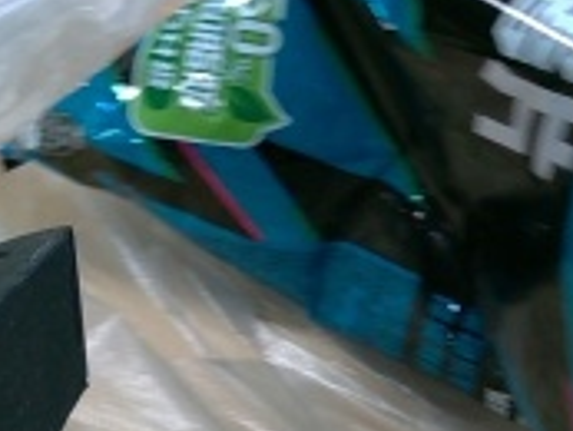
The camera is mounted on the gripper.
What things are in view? Shiny blue and brown packet, crinkled clear plastic, dark block-like piece
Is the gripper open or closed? It can't be told, because at most one dark finger-like piece is visible at the left edge.
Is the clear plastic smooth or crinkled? Crinkled
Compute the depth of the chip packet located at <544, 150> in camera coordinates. The depth is 5.2 inches.
